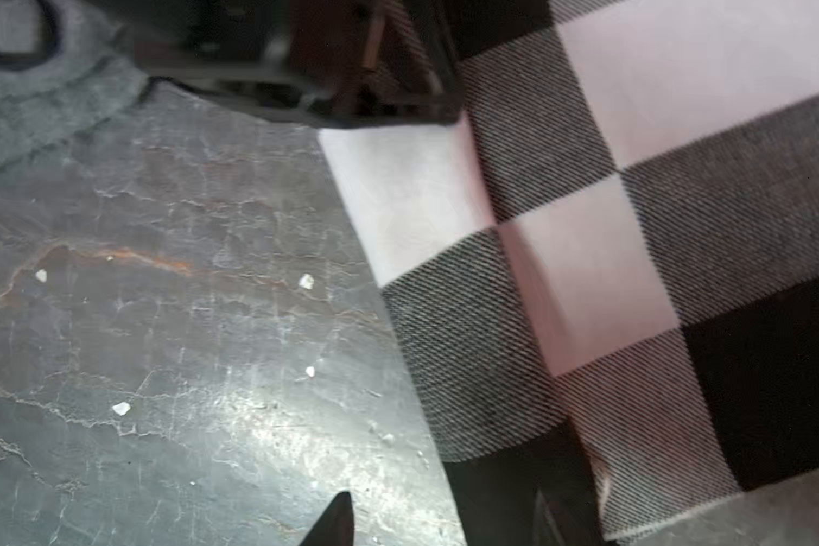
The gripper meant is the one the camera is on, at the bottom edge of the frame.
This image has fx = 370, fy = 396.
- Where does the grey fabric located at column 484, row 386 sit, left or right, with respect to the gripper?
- right
